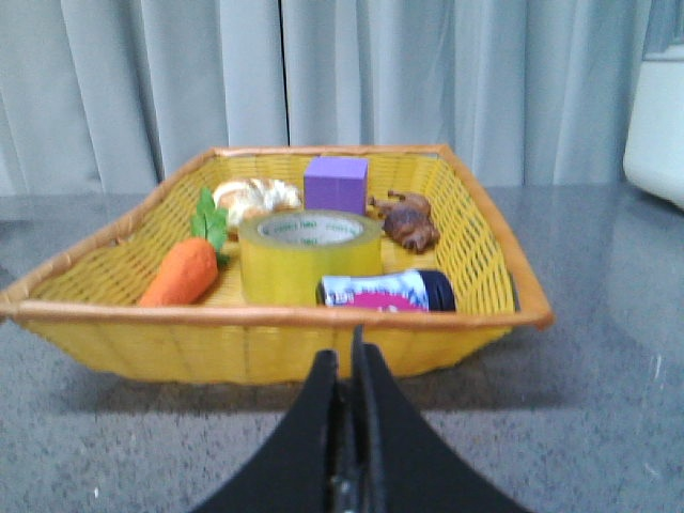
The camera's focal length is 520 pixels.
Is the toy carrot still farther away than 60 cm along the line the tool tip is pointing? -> no
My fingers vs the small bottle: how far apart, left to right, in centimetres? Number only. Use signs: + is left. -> -4.0
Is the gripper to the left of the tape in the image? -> no
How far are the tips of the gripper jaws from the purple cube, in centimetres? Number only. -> 40.9
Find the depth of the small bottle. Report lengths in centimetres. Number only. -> 31.0
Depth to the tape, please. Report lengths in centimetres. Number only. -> 36.0
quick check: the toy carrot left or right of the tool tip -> left
